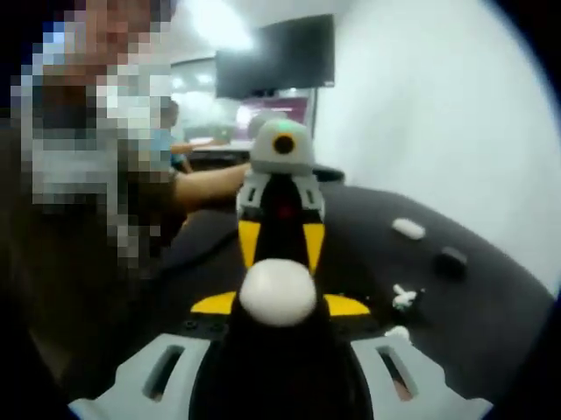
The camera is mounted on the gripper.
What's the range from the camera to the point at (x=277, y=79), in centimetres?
65.8
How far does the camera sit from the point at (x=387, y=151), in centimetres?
79.6
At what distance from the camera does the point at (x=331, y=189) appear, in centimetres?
60.4
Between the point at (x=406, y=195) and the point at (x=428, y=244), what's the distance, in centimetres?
54.2
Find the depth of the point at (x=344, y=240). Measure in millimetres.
244
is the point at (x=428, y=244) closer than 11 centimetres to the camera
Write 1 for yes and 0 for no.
0
